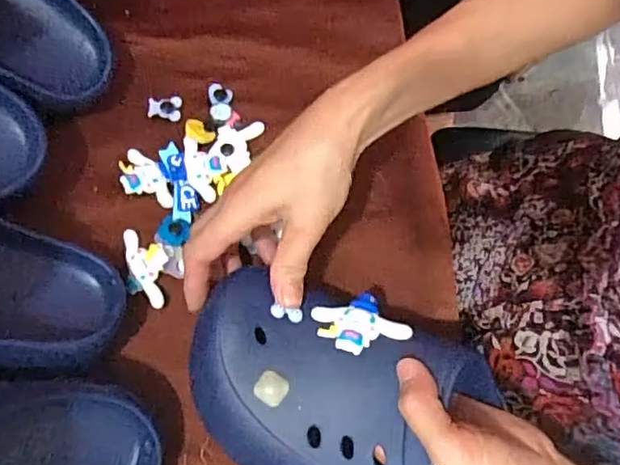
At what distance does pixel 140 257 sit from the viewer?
417 mm

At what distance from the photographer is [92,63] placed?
1.426 feet

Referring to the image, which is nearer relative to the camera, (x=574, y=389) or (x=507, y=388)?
(x=574, y=389)

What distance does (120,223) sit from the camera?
0.438 meters

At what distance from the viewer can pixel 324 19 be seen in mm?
486

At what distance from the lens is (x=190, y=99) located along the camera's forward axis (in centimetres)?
46.1

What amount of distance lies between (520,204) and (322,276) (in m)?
0.183

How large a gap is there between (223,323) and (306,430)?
3.16 inches

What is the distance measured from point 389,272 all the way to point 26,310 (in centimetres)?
25.6

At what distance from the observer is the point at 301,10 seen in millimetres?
489

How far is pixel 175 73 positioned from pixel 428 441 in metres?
0.344

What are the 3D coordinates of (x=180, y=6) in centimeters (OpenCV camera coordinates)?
(-11.1, -19.4, 49.0)

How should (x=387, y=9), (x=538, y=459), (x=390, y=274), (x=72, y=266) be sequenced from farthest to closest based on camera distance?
(x=387, y=9) > (x=390, y=274) > (x=72, y=266) > (x=538, y=459)

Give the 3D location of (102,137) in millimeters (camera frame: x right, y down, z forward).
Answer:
(-166, -76, 452)

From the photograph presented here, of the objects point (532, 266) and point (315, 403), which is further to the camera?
point (532, 266)

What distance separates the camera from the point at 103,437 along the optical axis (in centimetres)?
34.7

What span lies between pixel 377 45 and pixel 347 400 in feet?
0.974

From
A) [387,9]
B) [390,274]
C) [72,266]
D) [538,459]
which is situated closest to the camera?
[538,459]

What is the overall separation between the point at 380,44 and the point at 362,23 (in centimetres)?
2.4

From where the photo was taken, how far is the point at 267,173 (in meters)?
0.317

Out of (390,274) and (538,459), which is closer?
(538,459)

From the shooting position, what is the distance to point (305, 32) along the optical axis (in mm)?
486

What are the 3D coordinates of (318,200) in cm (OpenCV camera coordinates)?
(0.5, -1.8, 32.2)
